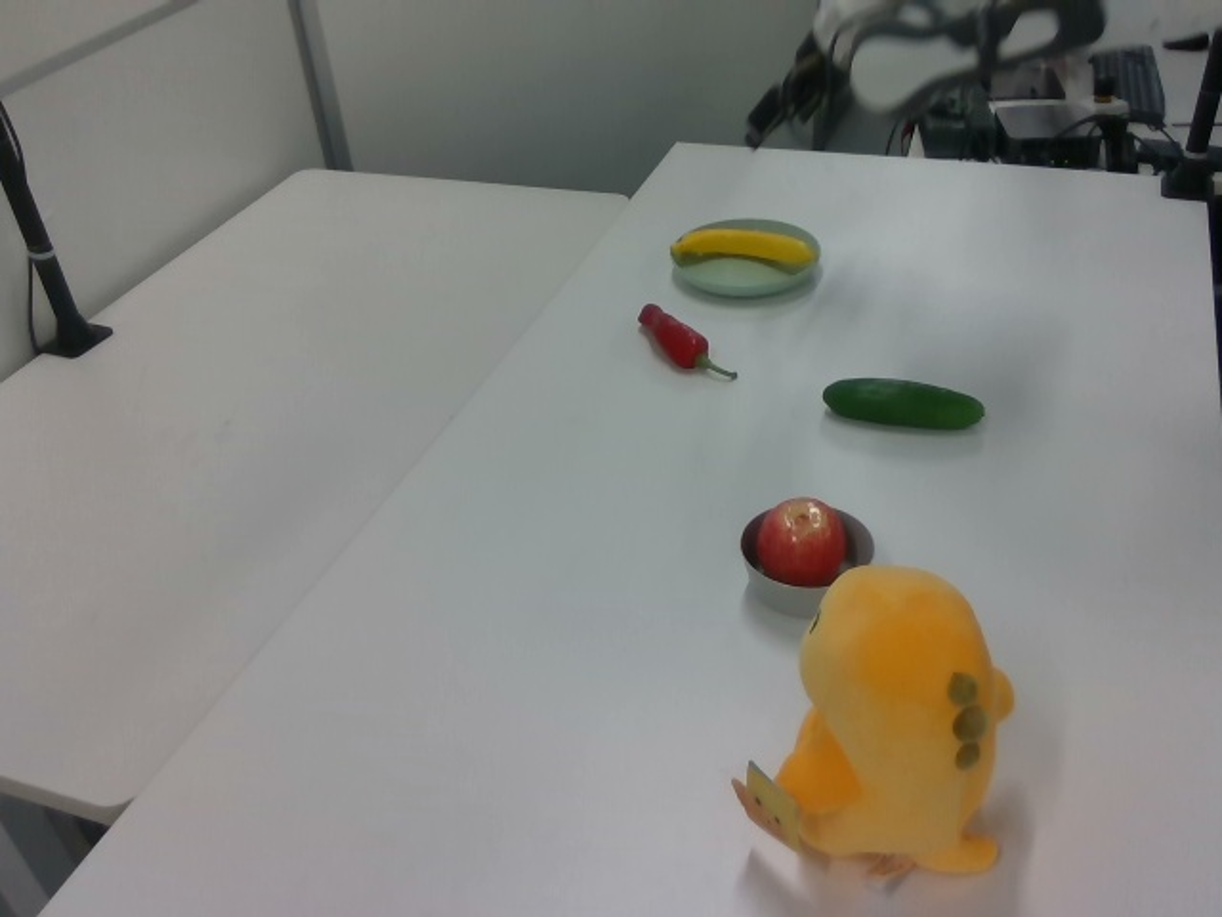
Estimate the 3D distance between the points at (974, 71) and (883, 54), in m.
0.09
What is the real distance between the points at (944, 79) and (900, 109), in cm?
5.7
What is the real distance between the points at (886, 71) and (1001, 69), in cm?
11.0
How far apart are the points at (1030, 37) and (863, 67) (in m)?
0.16
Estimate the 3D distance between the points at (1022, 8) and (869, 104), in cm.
17.5
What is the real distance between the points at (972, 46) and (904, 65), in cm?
6.9
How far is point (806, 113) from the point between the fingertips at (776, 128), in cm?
4.6
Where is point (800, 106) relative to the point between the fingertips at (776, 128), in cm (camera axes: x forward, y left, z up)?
-8.4, -1.7, 0.3
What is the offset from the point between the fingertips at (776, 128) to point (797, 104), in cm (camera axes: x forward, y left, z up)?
-8.5, -1.2, 0.5
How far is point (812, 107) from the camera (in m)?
1.44
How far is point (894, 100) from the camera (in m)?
1.13
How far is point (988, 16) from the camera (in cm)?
104.0
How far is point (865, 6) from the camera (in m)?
1.20
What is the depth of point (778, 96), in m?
1.32
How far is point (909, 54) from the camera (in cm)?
109.9
